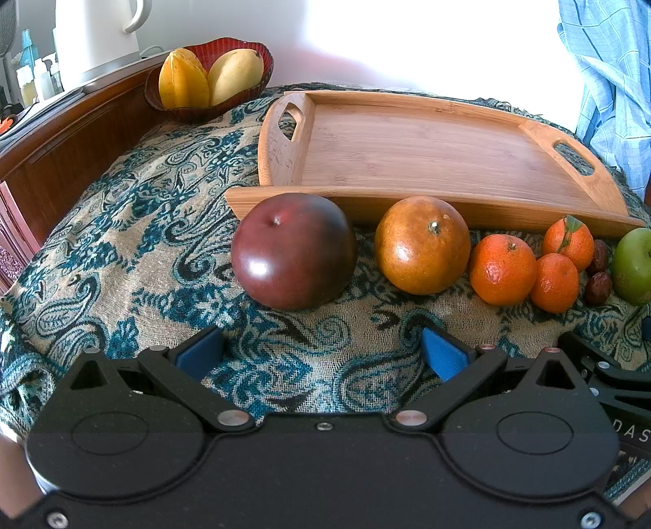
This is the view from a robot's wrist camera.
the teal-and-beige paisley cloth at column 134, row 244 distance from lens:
0.197 meters
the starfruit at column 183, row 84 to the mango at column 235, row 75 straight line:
0.075 meters
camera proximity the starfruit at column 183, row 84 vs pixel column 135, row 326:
pixel column 135, row 326
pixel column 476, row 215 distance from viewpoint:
0.182 meters
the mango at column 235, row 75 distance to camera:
0.364 meters
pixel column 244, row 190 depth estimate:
0.180 meters
